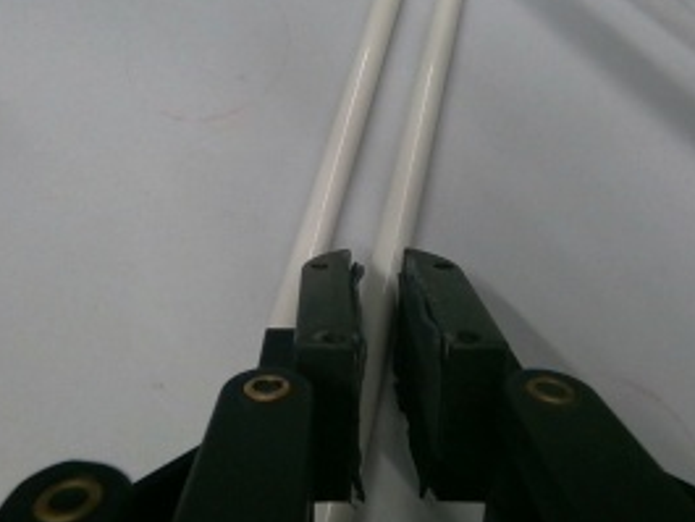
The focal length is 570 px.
Q: camera to the point at [441, 190] distance pls
Answer in metres. Digits only.
A: 0.12
Q: What's the depth to the point at [281, 145]? Answer in metres. Digits only.
A: 0.12
Q: Can you tell me which is farther away, the point at [258, 77] or the point at [3, 483]?
A: point at [258, 77]
